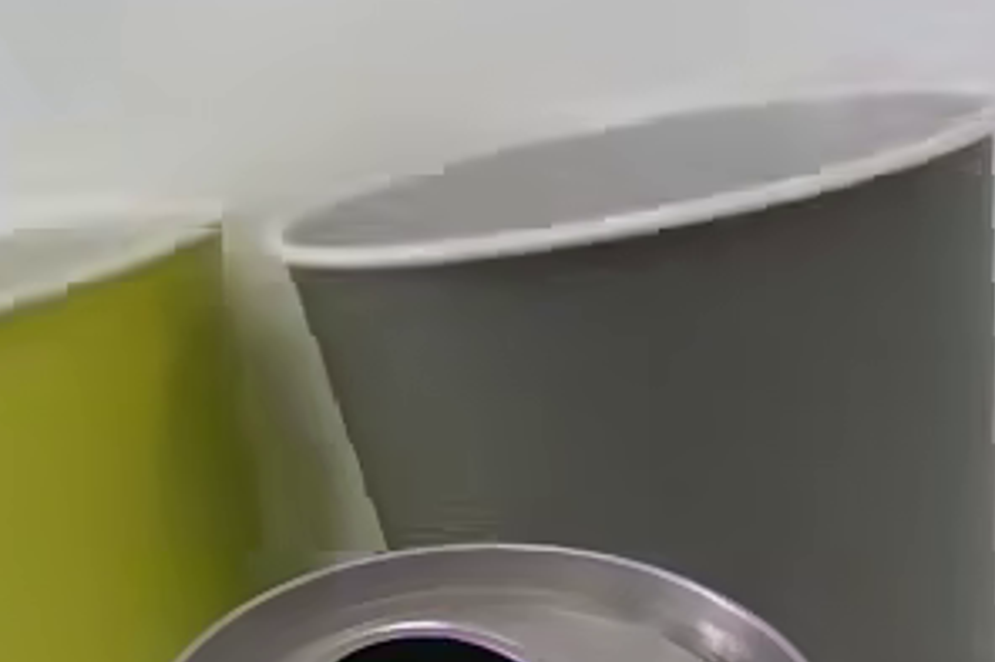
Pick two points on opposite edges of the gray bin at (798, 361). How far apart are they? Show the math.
True size ≈ 16.4 cm
Edges: (370, 492), (992, 486)
Apparent size = √((992 − 370)² + (492 − 486)²) = 622 px
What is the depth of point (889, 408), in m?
0.306
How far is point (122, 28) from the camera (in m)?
0.491
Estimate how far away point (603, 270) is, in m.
0.282
